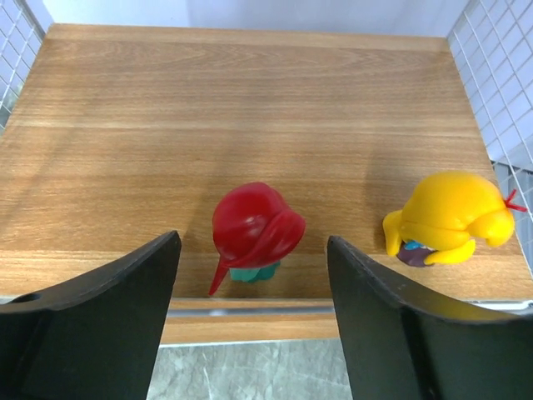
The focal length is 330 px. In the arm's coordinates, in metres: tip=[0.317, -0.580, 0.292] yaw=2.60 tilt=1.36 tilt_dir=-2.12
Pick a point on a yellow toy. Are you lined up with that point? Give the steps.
Yellow toy: pixel (449, 215)
Where the gripper would land if it went straight down: (252, 240)
Gap right in the image ≈ 0.074 m
Gap up in the image ≈ 0.000 m
Image right, in the arm's axes = (cos(yaw), sin(yaw)) = (cos(2.60), sin(2.60)) = (-0.857, 0.516)
Image up, in the arm's axes = (-sin(yaw), cos(yaw)) = (-0.516, -0.857)
Move = gap right · image right + gap up · image up = 0.074 · (-0.857, 0.516) + 0.000 · (-0.516, -0.857) = (-0.063, 0.038) m
Goal = tip + move = (0.317, -0.580) + (-0.063, 0.038) = (0.254, -0.542) m
Distance to move = √((-0.063)² + 0.038²) = 0.074 m
Lined up (within 0.02 m)? 0.074 ≥ 0.02, so no
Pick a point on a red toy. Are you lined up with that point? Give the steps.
Red toy: pixel (253, 227)
Where the gripper would land if it went straight down: (252, 240)
Gap right in the image ≈ 0.000 m
Gap up in the image ≈ -0.006 m (measured in the arm's xy plane; from this camera angle, the point appears above the landing spot)
Image right, in the arm's axes = (cos(yaw), sin(yaw)) = (cos(2.60), sin(2.60)) = (-0.857, 0.516)
Image up, in the arm's axes = (-sin(yaw), cos(yaw)) = (-0.516, -0.857)
Move = gap right · image right + gap up · image up = 0.000 · (-0.857, 0.516) + (-0.006) · (-0.516, -0.857) = (0.003, 0.005) m
Goal = tip + move = (0.317, -0.580) + (0.003, 0.005) = (0.320, -0.575) m
Distance to move = √(0.003² + 0.005²) = 0.006 m
Lined up (within 0.02 m)? 0.006 < 0.02, so yes
